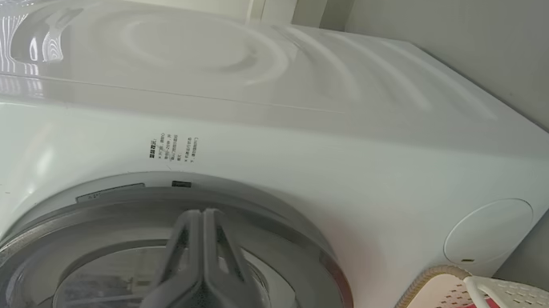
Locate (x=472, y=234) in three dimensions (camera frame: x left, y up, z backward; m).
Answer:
(-0.242, -0.101, -0.537)

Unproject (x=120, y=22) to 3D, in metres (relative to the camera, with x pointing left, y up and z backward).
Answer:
(0.232, 0.201, -0.578)

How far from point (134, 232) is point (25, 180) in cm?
13.2

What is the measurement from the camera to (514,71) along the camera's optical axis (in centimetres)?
66.0

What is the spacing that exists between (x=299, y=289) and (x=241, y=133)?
0.751 feet

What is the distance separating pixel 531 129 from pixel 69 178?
0.550 meters

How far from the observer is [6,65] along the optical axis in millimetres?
384

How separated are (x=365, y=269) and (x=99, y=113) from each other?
389 millimetres

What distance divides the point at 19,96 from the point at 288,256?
0.331 meters

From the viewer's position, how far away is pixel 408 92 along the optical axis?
576 millimetres

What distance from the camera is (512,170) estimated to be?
49.4 cm

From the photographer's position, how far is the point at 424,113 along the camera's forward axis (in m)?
0.519

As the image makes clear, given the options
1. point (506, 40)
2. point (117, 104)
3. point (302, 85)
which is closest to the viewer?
point (117, 104)

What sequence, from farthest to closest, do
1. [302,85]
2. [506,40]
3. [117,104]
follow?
[506,40] > [302,85] > [117,104]

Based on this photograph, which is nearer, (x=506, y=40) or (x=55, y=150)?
(x=55, y=150)

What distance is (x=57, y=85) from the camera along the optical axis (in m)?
0.369

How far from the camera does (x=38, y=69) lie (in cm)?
39.1

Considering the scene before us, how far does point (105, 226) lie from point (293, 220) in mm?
204

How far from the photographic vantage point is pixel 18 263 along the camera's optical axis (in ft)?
1.253

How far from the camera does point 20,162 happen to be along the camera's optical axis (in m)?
0.367

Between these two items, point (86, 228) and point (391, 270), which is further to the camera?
point (391, 270)

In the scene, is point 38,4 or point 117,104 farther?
point 38,4

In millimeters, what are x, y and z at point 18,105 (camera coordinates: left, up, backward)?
(240, 49, -337)
